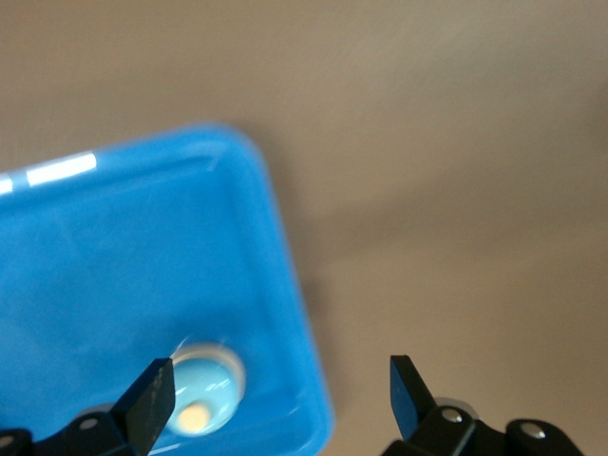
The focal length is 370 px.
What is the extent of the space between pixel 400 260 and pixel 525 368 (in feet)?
0.535

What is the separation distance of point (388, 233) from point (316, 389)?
0.128 metres

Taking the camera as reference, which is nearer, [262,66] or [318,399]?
[262,66]

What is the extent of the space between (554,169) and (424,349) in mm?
175

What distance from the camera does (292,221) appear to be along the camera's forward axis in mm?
268

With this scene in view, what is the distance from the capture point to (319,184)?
26.3cm

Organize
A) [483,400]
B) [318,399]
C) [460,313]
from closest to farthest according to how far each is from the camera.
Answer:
[318,399] → [460,313] → [483,400]

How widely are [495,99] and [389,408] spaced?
10.46 inches

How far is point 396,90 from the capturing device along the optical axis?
0.826ft

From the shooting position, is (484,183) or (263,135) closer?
(263,135)

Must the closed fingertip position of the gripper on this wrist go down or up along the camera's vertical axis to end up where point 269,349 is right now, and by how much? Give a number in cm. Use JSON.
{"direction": "down", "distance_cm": 3.4}

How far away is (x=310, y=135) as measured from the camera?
25.3cm

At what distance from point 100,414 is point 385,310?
0.225 metres

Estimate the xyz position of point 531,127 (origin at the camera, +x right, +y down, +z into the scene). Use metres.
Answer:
(0.166, -0.075, 0.269)

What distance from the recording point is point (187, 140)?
210mm

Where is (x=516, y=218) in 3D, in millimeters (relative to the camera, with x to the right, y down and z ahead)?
(165, -9, 286)

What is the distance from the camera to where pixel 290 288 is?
0.245m

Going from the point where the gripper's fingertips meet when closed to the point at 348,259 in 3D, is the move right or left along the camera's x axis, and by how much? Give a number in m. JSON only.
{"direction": "right", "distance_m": 0.043}

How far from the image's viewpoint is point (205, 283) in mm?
269

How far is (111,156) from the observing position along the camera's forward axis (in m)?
0.208

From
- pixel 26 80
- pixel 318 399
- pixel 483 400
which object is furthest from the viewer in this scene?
pixel 483 400

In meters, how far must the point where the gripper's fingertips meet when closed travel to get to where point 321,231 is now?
0.125

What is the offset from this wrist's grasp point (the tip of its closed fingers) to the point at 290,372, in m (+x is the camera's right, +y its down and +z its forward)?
(-0.002, 0.054, 0.127)

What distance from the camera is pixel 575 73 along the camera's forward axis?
0.859ft

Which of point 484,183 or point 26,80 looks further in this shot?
point 484,183

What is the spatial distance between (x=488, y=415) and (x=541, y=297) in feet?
0.397

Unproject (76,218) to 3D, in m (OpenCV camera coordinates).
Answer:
(-0.156, -0.008, 0.248)
